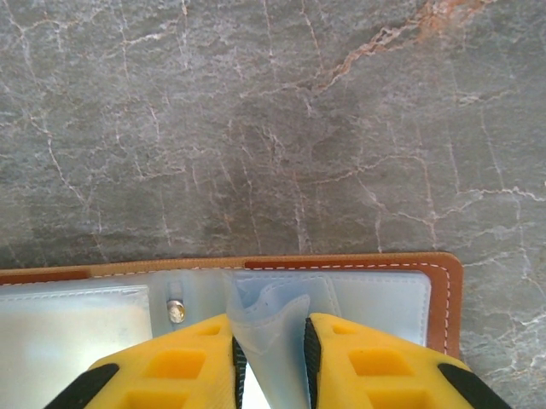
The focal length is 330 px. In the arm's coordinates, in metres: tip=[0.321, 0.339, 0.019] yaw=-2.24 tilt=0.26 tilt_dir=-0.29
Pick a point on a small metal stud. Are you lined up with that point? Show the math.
Small metal stud: pixel (176, 311)
Spot straight below the gripper: (277, 327)
Offset right in the picture ≈ -0.027 m
Offset up in the picture ≈ 0.007 m
Picture right, in the arm's axes = (cos(yaw), sin(yaw)) = (cos(-2.24), sin(-2.24)) = (-0.620, -0.784)
Picture up, in the arm's axes = (-sin(yaw), cos(yaw)) = (0.784, -0.620)
Move = offset right × picture right + offset up × picture up = -0.027 × (-0.620, -0.784) + 0.007 × (0.784, -0.620) = (0.022, 0.017) m
Goal = tip + move = (0.321, 0.339) + (0.022, 0.017) = (0.343, 0.356) m
Length of the move = √(0.022² + 0.017²) = 0.028 m
Lined up (within 0.02 m)? 0.028 ≥ 0.02, so no
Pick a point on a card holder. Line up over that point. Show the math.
Card holder: pixel (444, 294)
Spot straight below the gripper: (277, 327)
Offset right in the picture ≈ 0.046 m
Offset up in the picture ≈ 0.010 m
Picture right, in the arm's axes = (cos(yaw), sin(yaw)) = (cos(-2.24), sin(-2.24)) = (-0.620, -0.784)
Picture up, in the arm's axes = (-sin(yaw), cos(yaw)) = (0.784, -0.620)
Move = offset right × picture right + offset up × picture up = 0.046 × (-0.620, -0.784) + 0.010 × (0.784, -0.620) = (-0.021, -0.042) m
Goal = tip + move = (0.321, 0.339) + (-0.021, -0.042) = (0.300, 0.297) m
Length of the move = √((-0.021)² + (-0.042)²) = 0.047 m
Already lined up (within 0.02 m)? 0.047 ≥ 0.02, so no
